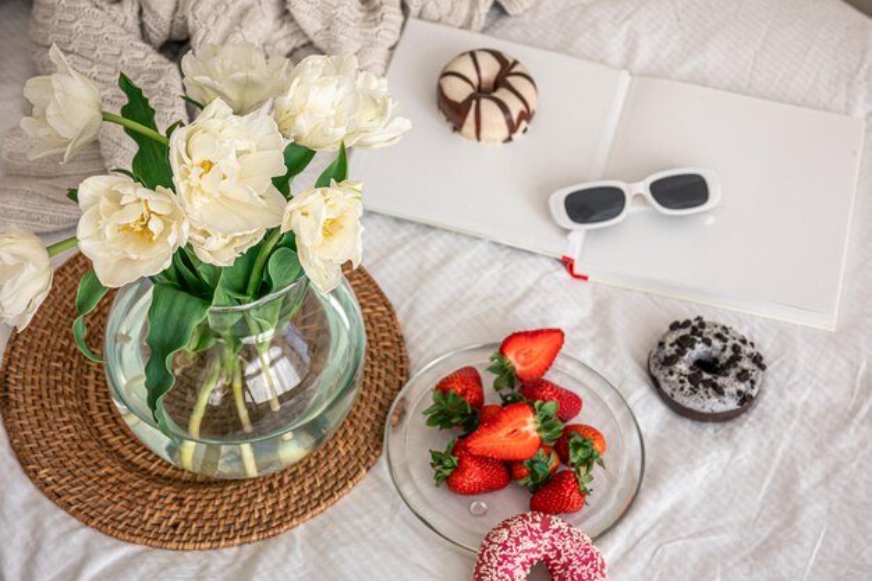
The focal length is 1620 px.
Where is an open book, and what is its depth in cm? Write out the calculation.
Pixel: (628, 145)
Endpoints: (357, 153), (846, 225)
Span in pixels = √((846 - 357)² + (225 - 153)²) = 494 px
Physical span ≈ 43.1 cm
Depth = focal length · physical span / span in pixels = 1620 · 43.1 / 494 = 141.3 cm
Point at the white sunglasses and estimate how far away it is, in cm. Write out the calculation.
Pixel: (621, 192)
Endpoints: (552, 209), (719, 186)
Span in pixels = √((719 - 552)² + (209 - 186)²) = 169 px
Physical span ≈ 14.3 cm
Depth = focal length · physical span / span in pixels = 1620 · 14.3 / 169 = 137.1 cm
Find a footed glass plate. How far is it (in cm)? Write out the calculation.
Pixel: (513, 496)
Endpoints: (387, 454), (644, 452)
Span in pixels = √((644 - 387)² + (454 - 452)²) = 257 px
Physical span ≈ 19.7 cm
Depth = focal length · physical span / span in pixels = 1620 · 19.7 / 257 = 124.2 cm
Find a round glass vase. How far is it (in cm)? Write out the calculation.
Pixel: (244, 378)
Endpoints: (113, 397), (361, 361)
Span in pixels = √((361 - 113)² + (397 - 361)²) = 251 px
Physical span ≈ 18.3 cm
Depth = focal length · physical span / span in pixels = 1620 · 18.3 / 251 = 118.1 cm
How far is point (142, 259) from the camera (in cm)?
97.1
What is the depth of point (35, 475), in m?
1.22
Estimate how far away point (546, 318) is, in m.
1.33
